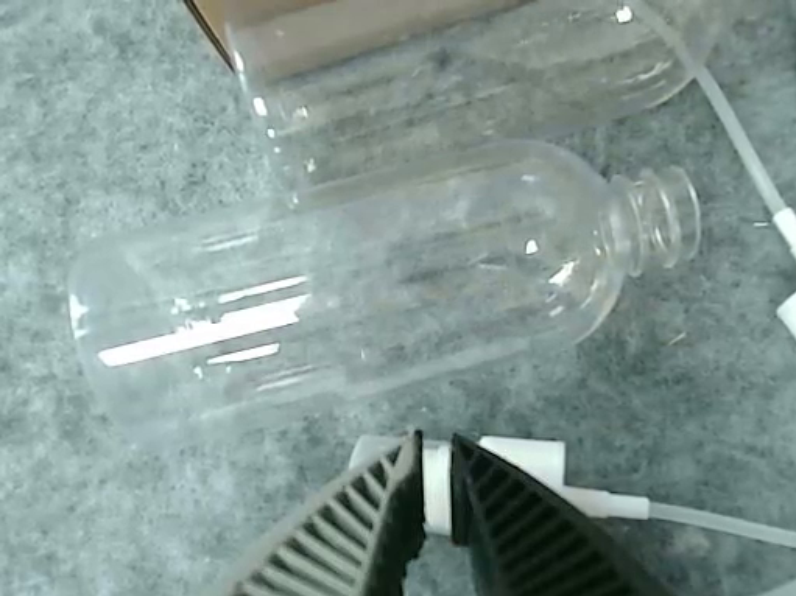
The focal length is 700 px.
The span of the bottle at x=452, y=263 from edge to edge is 47mm.
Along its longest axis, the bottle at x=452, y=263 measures 132mm.
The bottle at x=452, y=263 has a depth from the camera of 148mm.
